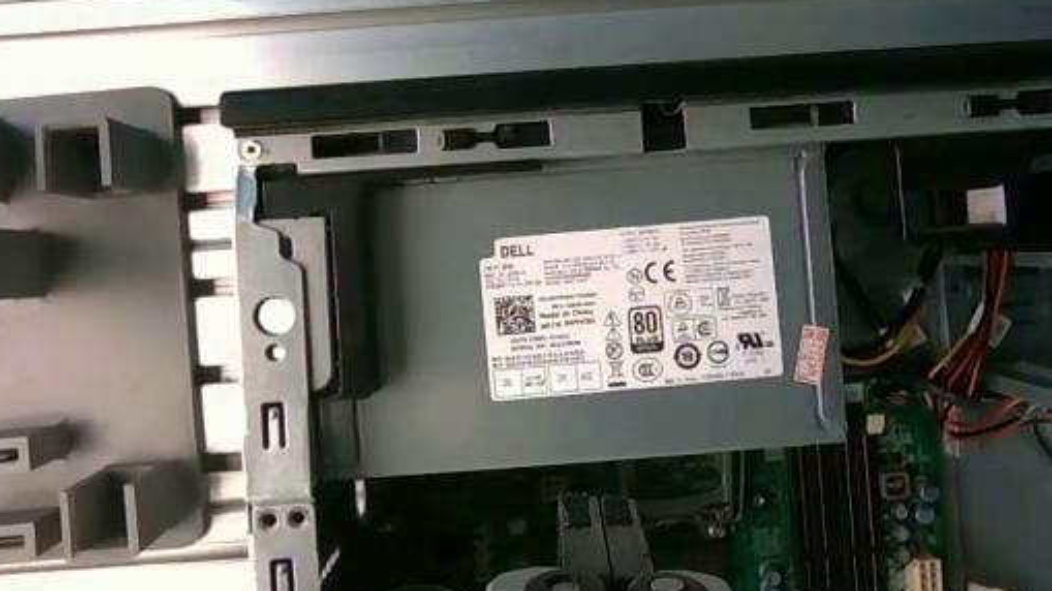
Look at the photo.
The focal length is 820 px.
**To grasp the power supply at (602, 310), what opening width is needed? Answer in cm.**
Best guess: 7.8 cm.

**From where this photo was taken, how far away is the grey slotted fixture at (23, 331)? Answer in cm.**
Its depth is about 36.5 cm.

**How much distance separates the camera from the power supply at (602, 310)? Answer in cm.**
Approximately 21.5 cm.

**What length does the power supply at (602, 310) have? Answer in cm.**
Looks like 11.8 cm.

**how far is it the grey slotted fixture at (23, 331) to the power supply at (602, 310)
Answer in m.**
My estimate is 0.292 m.

